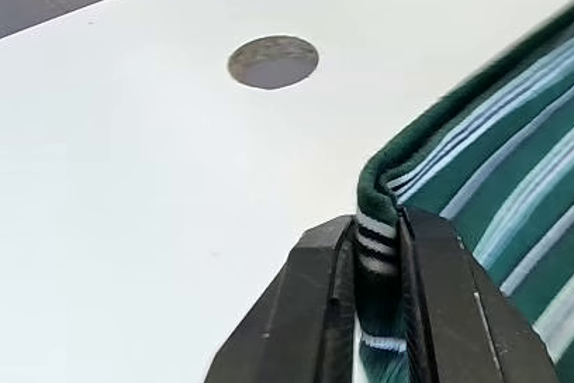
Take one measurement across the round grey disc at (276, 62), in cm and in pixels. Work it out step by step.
Actual span ≈ 6.2 cm
Endpoints: (228, 62), (318, 62)
Span in the image = 318 - 228 = 90 px
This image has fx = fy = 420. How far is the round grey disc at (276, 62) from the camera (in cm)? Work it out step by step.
Depth = focal length × actual span / span in the image = 420 × 6.2 / 90 = 28.9 cm
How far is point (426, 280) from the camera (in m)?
0.07
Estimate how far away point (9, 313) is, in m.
0.19
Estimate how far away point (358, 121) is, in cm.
25.2
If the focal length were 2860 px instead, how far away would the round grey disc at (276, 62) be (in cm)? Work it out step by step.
Depth = focal length × actual span / span in the image = 2860 × 6.2 / 90 = 197.0 cm
